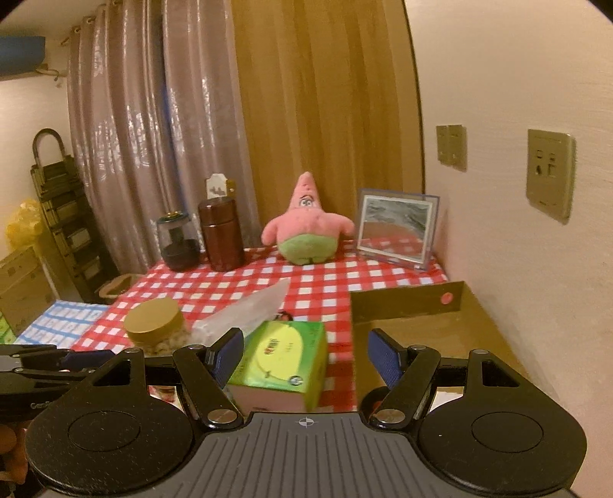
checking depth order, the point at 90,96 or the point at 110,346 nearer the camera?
The point at 110,346.
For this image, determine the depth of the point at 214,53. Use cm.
135 cm.
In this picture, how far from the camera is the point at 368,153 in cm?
76 cm.
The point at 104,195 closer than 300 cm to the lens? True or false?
True.
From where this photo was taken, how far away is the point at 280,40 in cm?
63 cm.
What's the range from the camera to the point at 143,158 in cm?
168 cm.
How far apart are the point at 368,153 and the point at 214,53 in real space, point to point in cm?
138 cm.
